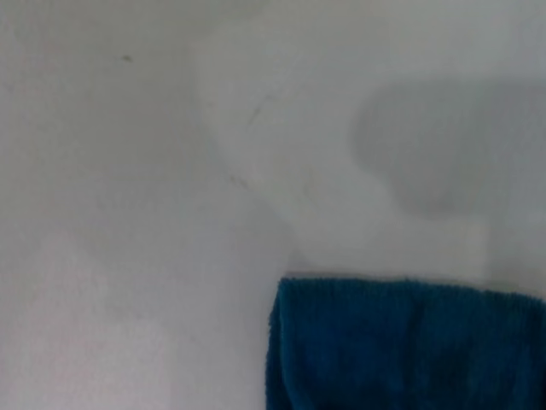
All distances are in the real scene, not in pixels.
Estimate the distance that separates the spot at pixel <184, 38> and the spot at pixel <148, 110>.
-> 3 centimeters.
How distant is the spot at pixel <148, 114> from the spot at pixel <148, 252>?
a. 3 centimeters
b. 5 centimeters
-> b
How far apart, point to point, are the spot at pixel <283, 253> and the spot at pixel <310, 130>?
a. 3 centimeters
b. 5 centimeters
c. 2 centimeters
-> b
